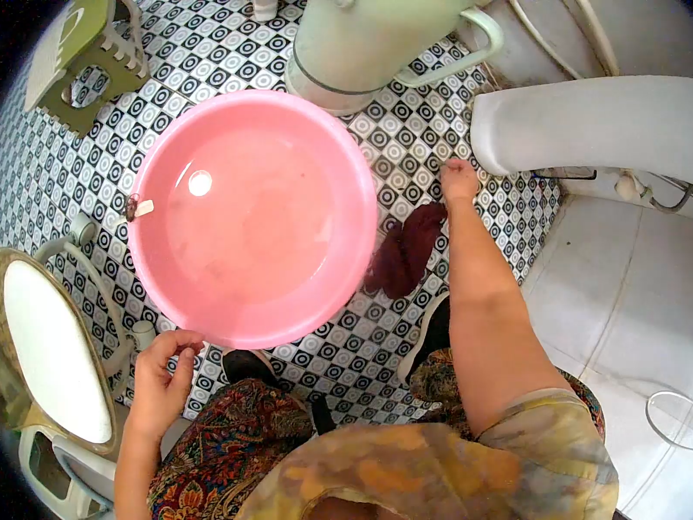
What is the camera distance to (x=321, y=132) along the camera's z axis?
354 millimetres

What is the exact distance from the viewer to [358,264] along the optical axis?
0.37 metres

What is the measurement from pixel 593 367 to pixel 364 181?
585 millimetres

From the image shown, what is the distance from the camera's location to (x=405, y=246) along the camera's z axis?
19.13 inches

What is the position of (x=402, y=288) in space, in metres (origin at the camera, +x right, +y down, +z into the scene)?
(0.107, 0.056, 0.502)

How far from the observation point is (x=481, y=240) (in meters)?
0.31

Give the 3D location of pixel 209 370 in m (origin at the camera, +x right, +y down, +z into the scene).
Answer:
(-0.270, 0.205, 0.431)

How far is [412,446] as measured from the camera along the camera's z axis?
0.18 meters

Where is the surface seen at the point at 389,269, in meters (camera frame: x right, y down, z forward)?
(0.079, 0.018, 0.486)

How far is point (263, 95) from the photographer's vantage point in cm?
28.6

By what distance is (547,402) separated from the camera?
5.00 inches

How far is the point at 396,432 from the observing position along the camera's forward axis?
8.07 inches

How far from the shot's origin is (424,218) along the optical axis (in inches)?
19.02
